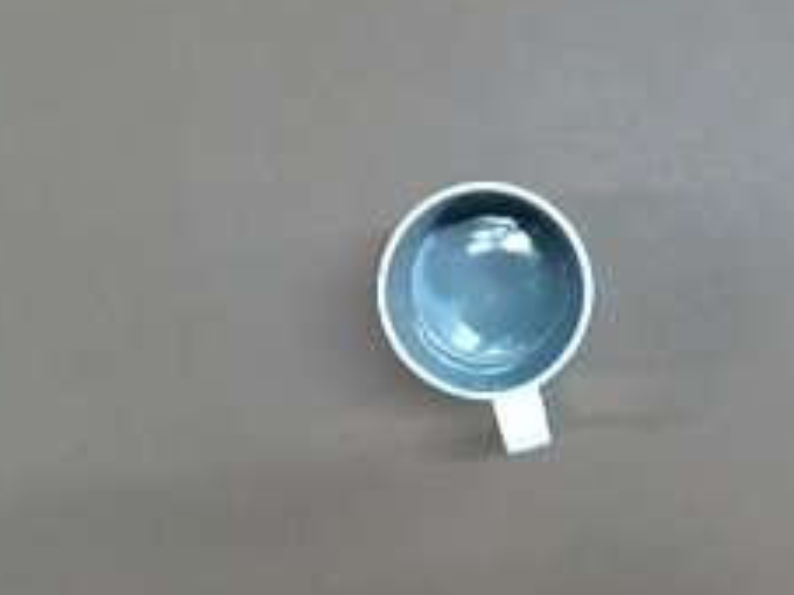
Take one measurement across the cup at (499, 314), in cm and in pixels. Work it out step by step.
True size ≈ 8.4 cm
Opposite edges: (380, 276), (580, 341)
Size in the image = sqrt((580 - 380)^2 + (341 - 276)^2) = 210 px
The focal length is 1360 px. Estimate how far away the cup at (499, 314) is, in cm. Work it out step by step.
Distance from the camera = focal length * true size / size in the image = 1360 * 8.4 / 210 = 54.4 cm
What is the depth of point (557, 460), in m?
0.62
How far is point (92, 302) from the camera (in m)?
0.60
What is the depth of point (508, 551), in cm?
62.1
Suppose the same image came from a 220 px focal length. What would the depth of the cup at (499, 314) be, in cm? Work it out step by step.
Distance from the camera = focal length * true size / size in the image = 220 * 8.4 / 210 = 8.8 cm
